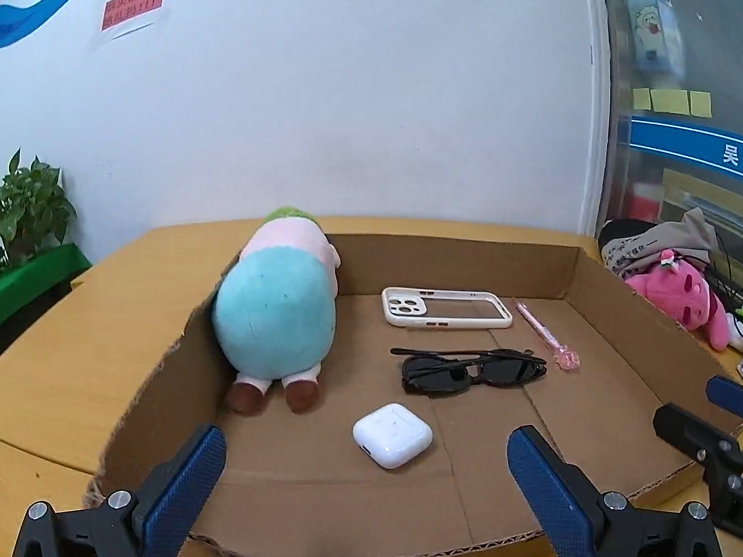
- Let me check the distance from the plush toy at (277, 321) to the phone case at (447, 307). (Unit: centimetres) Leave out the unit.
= 23.1
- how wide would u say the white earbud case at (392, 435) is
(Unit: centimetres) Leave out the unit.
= 4.2
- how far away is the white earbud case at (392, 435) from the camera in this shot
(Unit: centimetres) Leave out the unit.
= 20.3
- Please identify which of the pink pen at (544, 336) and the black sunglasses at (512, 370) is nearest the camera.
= black sunglasses
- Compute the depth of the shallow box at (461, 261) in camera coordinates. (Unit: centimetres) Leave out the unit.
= 40.7
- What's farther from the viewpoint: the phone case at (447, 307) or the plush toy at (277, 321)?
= phone case
